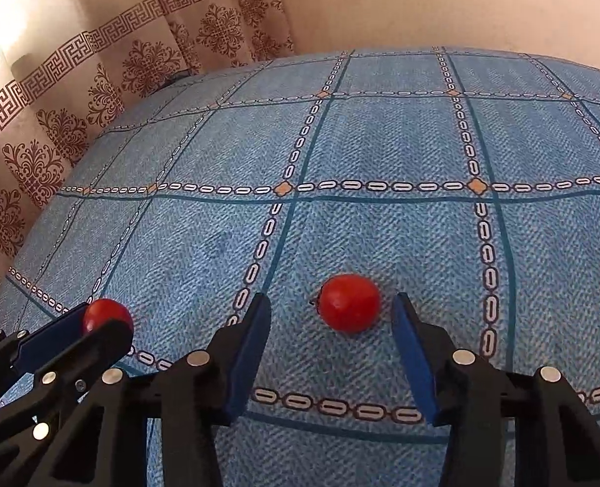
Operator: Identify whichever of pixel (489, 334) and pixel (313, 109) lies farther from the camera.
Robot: pixel (313, 109)
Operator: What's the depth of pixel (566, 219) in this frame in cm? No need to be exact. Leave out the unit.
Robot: 12
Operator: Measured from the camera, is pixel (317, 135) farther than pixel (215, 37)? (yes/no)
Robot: No.
